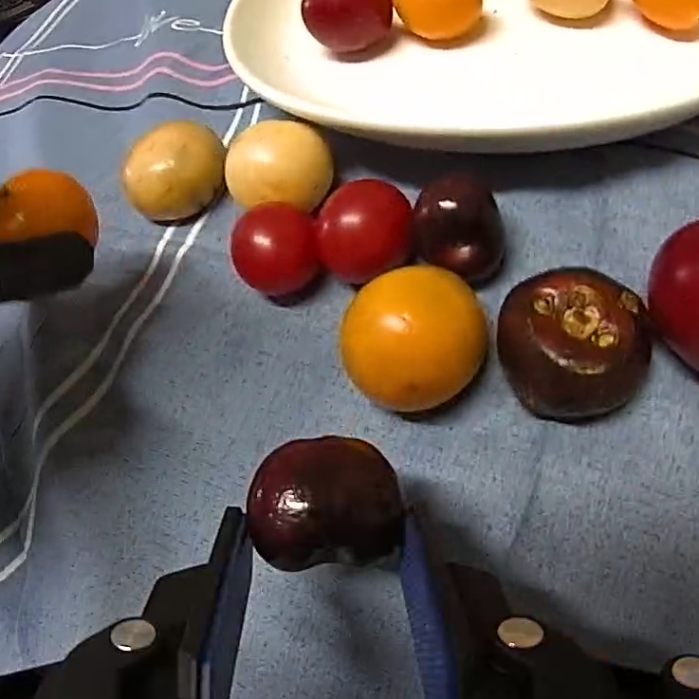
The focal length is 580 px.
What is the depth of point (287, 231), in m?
0.176
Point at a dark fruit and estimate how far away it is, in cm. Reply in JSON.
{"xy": [323, 500], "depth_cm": 11.1}
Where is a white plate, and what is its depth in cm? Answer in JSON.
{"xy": [534, 84], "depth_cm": 19.1}
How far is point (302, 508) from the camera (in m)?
0.110
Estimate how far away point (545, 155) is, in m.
0.180
